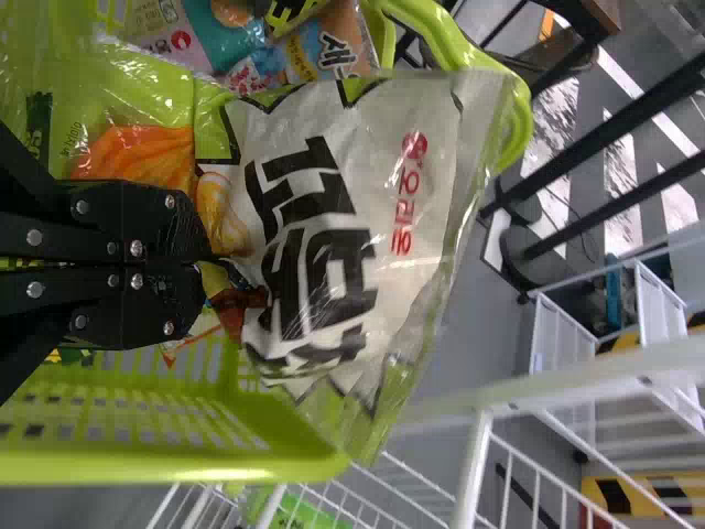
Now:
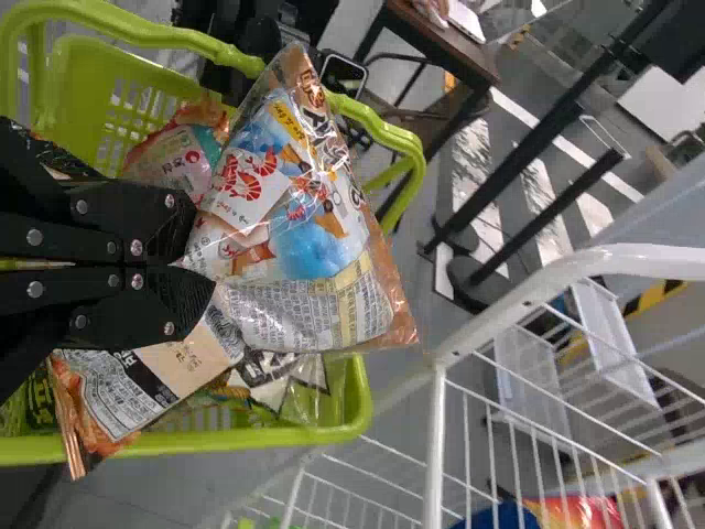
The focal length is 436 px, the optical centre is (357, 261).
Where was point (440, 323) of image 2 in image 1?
[480, 296]
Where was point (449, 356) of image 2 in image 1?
[503, 407]
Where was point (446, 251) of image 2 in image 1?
[504, 218]
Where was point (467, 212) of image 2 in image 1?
[536, 181]
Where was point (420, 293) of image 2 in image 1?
[467, 260]
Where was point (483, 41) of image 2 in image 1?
out of view
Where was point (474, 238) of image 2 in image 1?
[537, 210]
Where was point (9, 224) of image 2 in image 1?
on the gripper
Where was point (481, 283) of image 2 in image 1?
[535, 260]
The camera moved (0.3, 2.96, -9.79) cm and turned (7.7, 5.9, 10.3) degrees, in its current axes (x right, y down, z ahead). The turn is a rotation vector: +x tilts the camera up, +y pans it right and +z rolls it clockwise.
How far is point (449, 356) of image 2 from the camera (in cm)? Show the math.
In image 1: (503, 407)
Lens distortion: small
With the camera's turn undone = (503, 407) rotated by (-7.7, -5.9, -10.3) degrees = (490, 444)
Parallax in y = 444 - 356 = 88 px
Pixels from centre = 444 - 261 = 183 px
Depth = (focal length * move down - pixels from centre * move ahead) / parallax = (436 * 2.96 - 183 * (-9.79)) / 88 = (1290.56 - (-1791.57)) / 88 = 3082.13 / 88 = 35.0 cm
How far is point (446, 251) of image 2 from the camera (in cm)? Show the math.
In image 1: (504, 218)
Lens distortion: small
With the camera's turn undone = (504, 218) rotated by (-7.7, -5.9, -10.3) degrees = (450, 256)
Parallax in y = 256 - 251 = 5 px, too small to triangulate
Depth: about 229.3 cm
